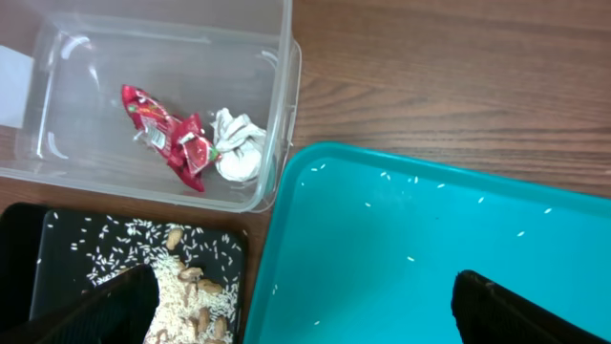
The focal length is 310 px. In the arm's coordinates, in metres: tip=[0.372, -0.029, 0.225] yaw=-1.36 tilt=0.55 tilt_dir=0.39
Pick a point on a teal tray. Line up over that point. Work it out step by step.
Teal tray: pixel (389, 220)
Spot straight below the gripper: (328, 224)
Gap right in the picture ≈ 0.060 m
Gap up in the picture ≈ 0.005 m
Picture right, in the arm's axes = (cos(yaw), sin(yaw)) = (cos(-1.36), sin(-1.36)) = (0.209, -0.978)
Picture up, in the arm's axes = (-sin(yaw), cos(yaw)) = (0.978, 0.209)
Move = gap right · picture right + gap up · picture up = 0.060 · (0.209, -0.978) + 0.005 · (0.978, 0.209) = (0.017, -0.058) m
New position = tip + move = (0.372, -0.029) + (0.017, -0.058) = (0.389, -0.087) m
Distance to move = √(0.017² + (-0.058)²) = 0.060 m
Lined up to begin with (within 0.02 m)? 0.060 ≥ 0.02, so no
